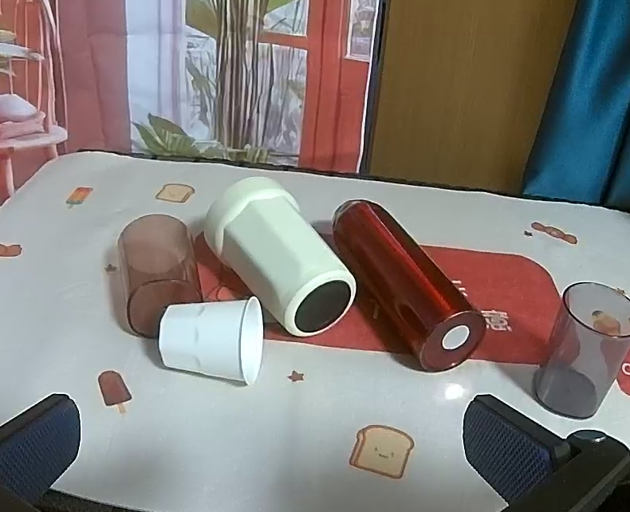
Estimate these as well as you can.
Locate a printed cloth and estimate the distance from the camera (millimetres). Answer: (201, 437), 398 mm
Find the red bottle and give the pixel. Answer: (404, 293)
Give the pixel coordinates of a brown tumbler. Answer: (157, 281)
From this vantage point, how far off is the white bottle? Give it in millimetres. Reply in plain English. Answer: The white bottle has a depth from the camera of 477 mm.
